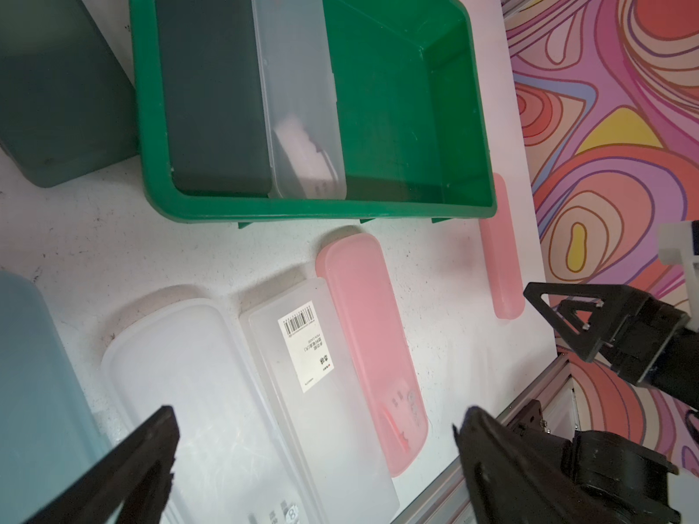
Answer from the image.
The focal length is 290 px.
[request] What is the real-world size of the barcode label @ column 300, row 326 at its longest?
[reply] 55 mm.
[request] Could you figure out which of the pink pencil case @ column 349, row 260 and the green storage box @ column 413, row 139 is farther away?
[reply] The green storage box.
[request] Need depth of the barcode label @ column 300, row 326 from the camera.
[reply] 219 mm.
